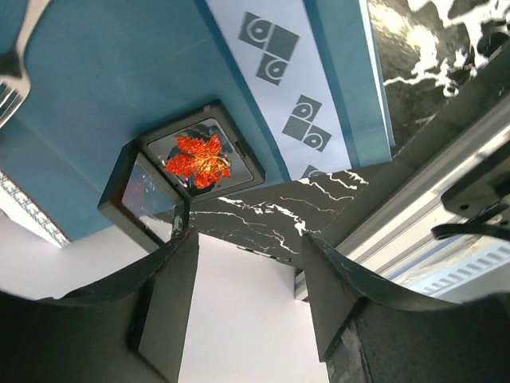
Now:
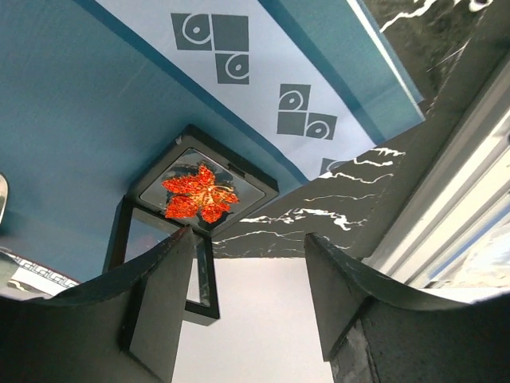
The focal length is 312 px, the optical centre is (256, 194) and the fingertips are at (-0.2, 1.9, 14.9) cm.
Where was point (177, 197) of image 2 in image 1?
[182, 155]
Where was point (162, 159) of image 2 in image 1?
[185, 118]
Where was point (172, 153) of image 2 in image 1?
[195, 117]
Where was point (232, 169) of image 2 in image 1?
[237, 147]
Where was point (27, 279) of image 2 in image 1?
out of view
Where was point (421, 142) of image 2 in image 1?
[381, 181]
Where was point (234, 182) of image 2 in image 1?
[232, 160]
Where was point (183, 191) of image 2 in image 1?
[191, 151]
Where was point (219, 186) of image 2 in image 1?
[220, 159]
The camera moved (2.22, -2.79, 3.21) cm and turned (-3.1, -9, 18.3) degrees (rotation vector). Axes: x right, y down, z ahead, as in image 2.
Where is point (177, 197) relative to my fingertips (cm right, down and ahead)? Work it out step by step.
Same point in image 1: (182, 155)
Lens distortion: small
Without the rotation = (182, 155) rotated by (3.1, 9, -18.3) degrees = (220, 156)
Disparity in x = 220 - 177 = 43 px
Pixels from centre = 220 - 256 = -36 px
Depth = (focal length · move right - pixels from centre · move ahead) / disparity = (312 · 2.22 - (-36) · 3.21) / 43 = (692.64 - (-115.56)) / 43 = 808.2 / 43 = 18.8 cm
Right of the camera = (x - centre x) · depth / focal length = (177 - 256) · 18.8 / 312 = -4.8 cm
Down from the camera = (y - centre y) · depth / focal length = (197 - 194) · 18.8 / 312 = 0.2 cm
From the fingertips = (right, down, depth) - fingertips = (-4.8, 0.2, 18.8) - (-0.2, 1.9, 14.9) = (-4.6, -1.7, 3.9) cm
Between the fingers? no
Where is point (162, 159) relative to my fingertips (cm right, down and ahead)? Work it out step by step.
Same point in image 1: (185, 118)
Lens distortion: small
Without the rotation = (185, 118) rotated by (3.1, 9, -18.3) degrees = (211, 121)
Disparity in x = 211 - 162 = 49 px
Pixels from centre = 211 - 256 = -45 px
Depth = (focal length · move right - pixels from centre · move ahead) / disparity = (312 · 2.22 - (-45) · 3.21) / 49 = (692.64 - (-144.45)) / 49 = 837.09 / 49 = 17.1 cm
Right of the camera = (x - centre x) · depth / focal length = (162 - 256) · 17.1 / 312 = -5.2 cm
Down from the camera = (y - centre y) · depth / focal length = (159 - 194) · 17.1 / 312 = -1.9 cm
From the fingertips = (right, down, depth) - fingertips = (-5.2, -1.9, 17.1) - (-0.2, 1.9, 14.9) = (-5.0, -3.8, 2.2) cm
Between the fingers? no
